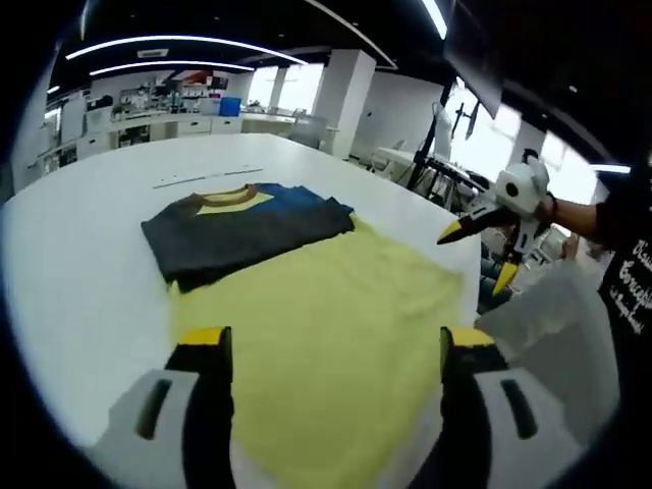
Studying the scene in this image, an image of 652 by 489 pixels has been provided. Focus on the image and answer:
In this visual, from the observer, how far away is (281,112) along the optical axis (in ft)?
13.689

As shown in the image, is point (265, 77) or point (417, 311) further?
point (265, 77)

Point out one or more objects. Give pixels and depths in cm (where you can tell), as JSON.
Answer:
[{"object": "big white table", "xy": [82, 255]}, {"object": "yellow cloth", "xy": [326, 336], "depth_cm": 18.4}]

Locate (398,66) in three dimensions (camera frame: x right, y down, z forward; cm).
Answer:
(143.0, -389.1, 347.6)

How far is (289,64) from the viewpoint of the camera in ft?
14.339

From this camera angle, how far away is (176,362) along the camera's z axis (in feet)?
0.205

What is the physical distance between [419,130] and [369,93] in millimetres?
1502

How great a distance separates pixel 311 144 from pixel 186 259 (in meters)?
2.729

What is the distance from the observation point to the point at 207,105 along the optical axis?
1964 millimetres

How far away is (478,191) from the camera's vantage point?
2.149 ft

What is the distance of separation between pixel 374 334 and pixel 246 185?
0.369 meters

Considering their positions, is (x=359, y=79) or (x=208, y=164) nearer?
(x=208, y=164)

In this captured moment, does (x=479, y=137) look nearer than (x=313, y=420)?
No

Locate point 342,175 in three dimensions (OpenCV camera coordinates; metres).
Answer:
(0.026, -0.206, 0.655)

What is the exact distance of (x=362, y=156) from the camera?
476.6 cm

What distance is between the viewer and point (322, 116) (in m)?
3.858

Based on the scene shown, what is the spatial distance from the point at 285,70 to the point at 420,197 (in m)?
6.103

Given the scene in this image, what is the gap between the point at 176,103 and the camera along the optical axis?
3279 mm
